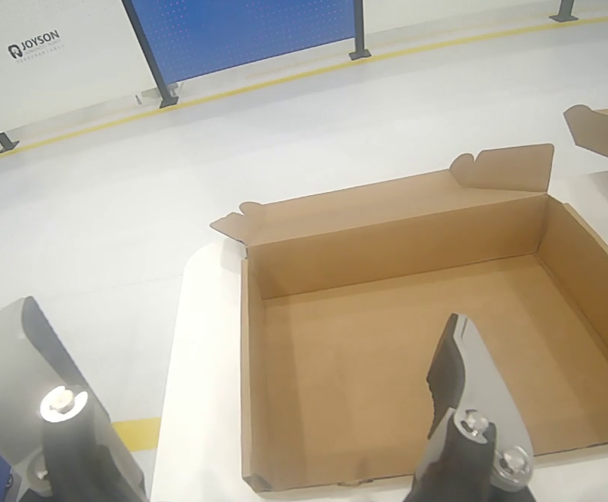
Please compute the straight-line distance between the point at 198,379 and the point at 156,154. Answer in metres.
2.44 m
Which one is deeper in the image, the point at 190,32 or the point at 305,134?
The point at 190,32
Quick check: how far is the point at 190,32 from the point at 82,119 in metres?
1.27 m
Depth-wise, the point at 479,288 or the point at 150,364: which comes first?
The point at 479,288
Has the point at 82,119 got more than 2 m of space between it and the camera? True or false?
True
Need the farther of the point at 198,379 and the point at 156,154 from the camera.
The point at 156,154
